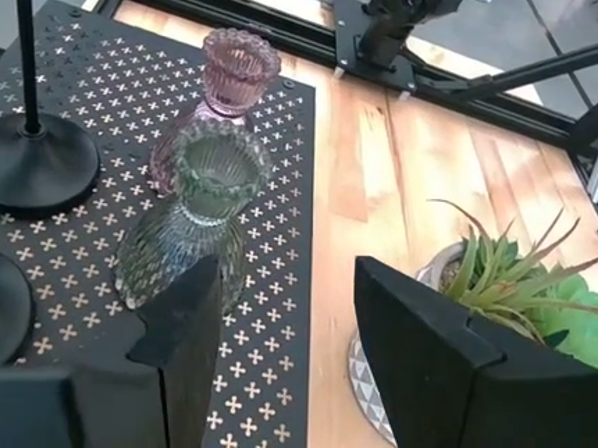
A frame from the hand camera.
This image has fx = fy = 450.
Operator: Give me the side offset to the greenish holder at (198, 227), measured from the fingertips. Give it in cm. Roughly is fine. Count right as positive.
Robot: -3
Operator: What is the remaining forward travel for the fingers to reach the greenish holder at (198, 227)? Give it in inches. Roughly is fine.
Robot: 3
